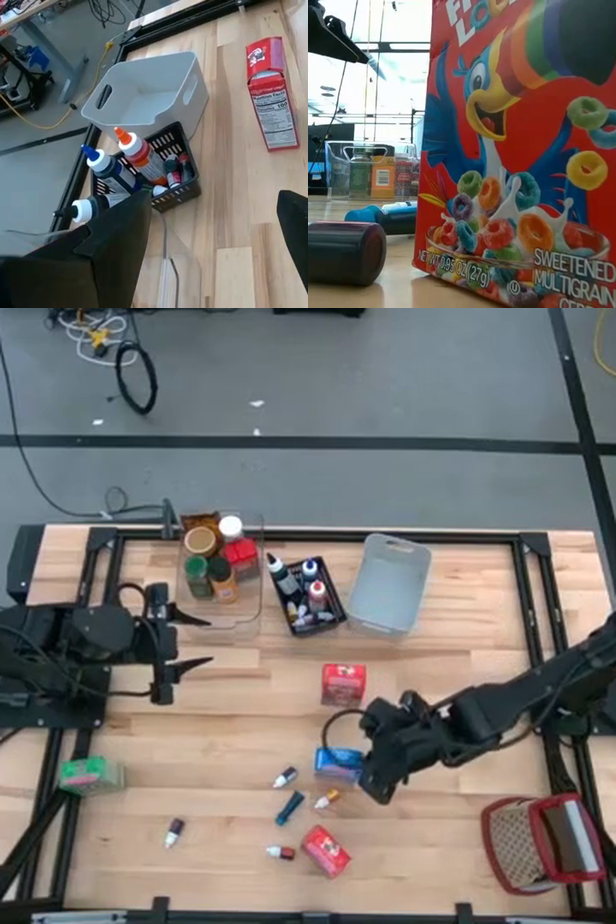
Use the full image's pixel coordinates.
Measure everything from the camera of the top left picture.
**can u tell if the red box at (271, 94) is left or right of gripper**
right

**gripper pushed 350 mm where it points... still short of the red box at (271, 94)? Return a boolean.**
false

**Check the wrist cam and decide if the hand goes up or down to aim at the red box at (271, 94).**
up

